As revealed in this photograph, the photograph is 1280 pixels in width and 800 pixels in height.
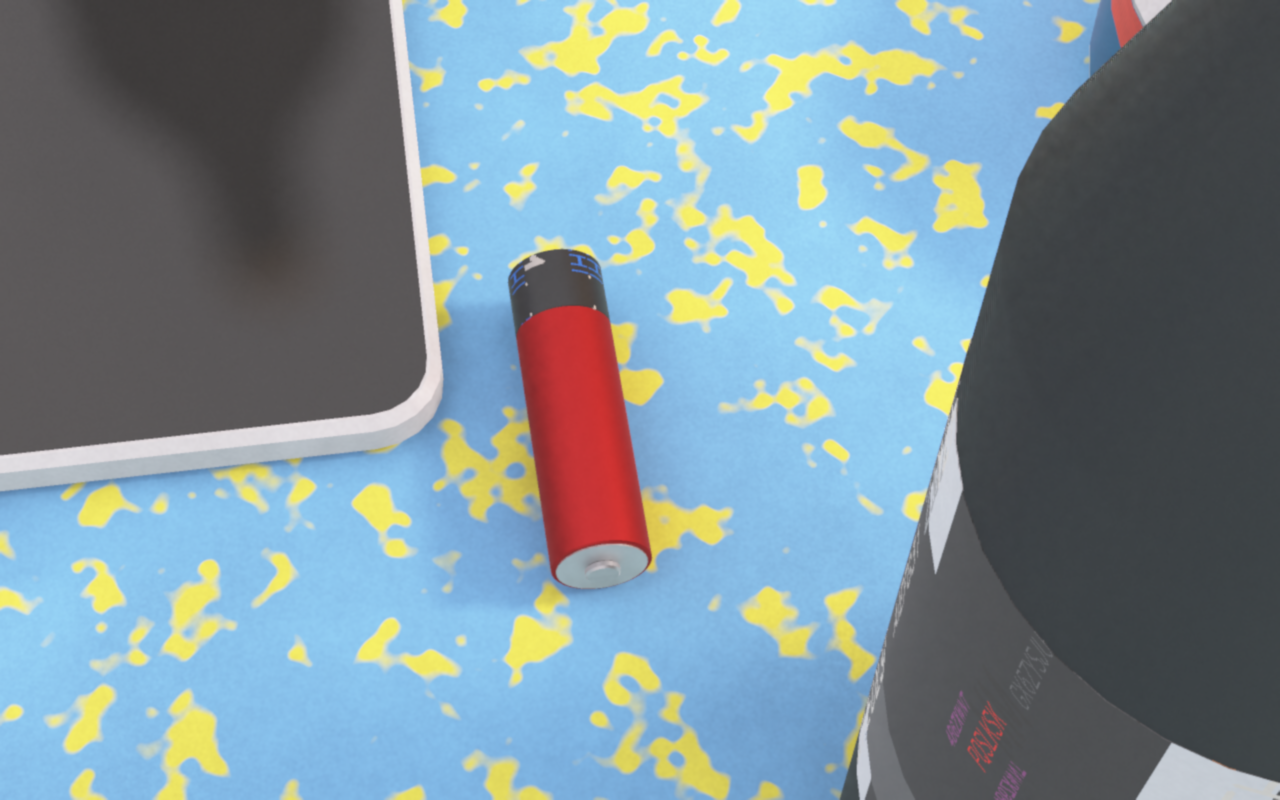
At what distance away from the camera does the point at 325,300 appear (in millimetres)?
309

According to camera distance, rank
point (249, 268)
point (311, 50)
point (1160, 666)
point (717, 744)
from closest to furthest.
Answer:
point (1160, 666) < point (717, 744) < point (249, 268) < point (311, 50)

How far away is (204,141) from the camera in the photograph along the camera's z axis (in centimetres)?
32.4

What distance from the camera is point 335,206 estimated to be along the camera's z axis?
1.043ft

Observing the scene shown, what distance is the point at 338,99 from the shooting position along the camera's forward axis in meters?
0.329

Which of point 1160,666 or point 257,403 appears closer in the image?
point 1160,666

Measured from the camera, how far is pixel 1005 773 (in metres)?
0.185

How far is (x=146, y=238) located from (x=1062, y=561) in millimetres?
195

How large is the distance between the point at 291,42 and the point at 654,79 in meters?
0.060

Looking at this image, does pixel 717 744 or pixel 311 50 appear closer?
pixel 717 744

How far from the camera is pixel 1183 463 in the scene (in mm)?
139

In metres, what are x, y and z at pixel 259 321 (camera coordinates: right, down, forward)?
(-0.056, -0.012, 0.306)

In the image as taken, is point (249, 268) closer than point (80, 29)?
Yes

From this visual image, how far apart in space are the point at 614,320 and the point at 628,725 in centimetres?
6.7

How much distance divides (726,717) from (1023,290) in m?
0.143

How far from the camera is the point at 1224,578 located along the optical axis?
0.461 feet

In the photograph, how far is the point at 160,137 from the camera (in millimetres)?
324

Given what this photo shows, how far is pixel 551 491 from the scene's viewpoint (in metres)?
0.289

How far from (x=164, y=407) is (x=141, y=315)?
0.055 ft

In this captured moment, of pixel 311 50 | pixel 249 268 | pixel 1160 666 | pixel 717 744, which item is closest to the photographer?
pixel 1160 666

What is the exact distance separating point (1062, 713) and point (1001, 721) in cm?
1.1

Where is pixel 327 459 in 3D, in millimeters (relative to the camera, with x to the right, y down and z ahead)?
(-46, 9, 304)

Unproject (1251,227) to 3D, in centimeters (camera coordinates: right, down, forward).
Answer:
(3.8, -1.1, 12.9)
